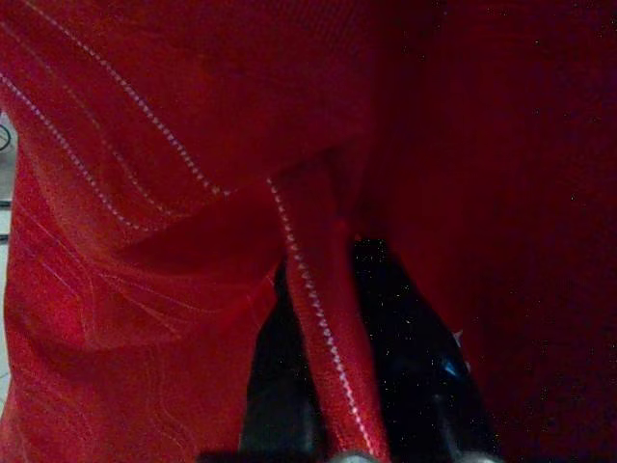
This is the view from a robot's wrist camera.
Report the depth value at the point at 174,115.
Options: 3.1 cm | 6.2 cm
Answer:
6.2 cm
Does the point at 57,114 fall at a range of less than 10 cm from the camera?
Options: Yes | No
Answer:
Yes
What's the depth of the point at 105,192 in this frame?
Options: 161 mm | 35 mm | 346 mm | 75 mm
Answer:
75 mm
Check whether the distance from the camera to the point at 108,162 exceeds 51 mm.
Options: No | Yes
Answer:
Yes
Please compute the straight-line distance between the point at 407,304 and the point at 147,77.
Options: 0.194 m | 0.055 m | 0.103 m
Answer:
0.055 m
